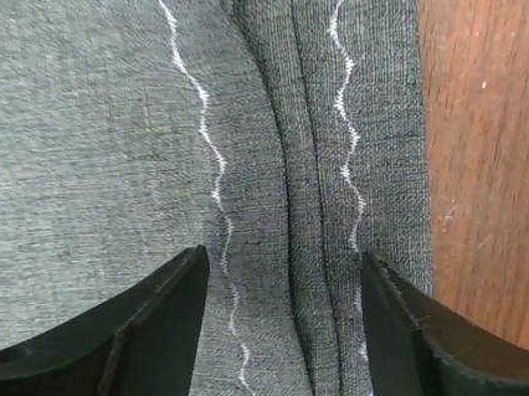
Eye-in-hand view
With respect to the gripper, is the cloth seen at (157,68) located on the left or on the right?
left
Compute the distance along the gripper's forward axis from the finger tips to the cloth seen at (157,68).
3.8 centimetres
